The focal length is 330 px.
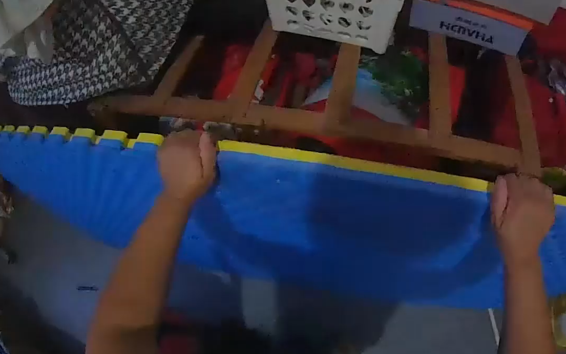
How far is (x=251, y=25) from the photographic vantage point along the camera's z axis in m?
0.735

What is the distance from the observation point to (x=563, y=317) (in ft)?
2.969

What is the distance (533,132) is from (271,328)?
1.133 metres

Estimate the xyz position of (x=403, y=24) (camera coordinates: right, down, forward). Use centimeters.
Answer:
(23.8, -31.2, 57.2)

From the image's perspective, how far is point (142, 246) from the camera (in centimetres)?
34.7

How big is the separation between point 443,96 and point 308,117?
22.9 centimetres

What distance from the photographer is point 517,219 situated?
0.289 metres

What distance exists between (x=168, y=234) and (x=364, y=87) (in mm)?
408

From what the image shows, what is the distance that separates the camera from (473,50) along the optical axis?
84.2 centimetres

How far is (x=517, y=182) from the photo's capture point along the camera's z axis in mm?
293

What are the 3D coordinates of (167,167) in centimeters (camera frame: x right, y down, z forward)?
(-15.3, -1.3, 41.0)

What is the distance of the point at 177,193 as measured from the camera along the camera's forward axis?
395 millimetres

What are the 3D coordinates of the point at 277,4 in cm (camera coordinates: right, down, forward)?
(-1.6, -31.6, 53.8)

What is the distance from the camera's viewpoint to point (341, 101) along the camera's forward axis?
50.0 cm

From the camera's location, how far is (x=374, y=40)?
52.0 centimetres
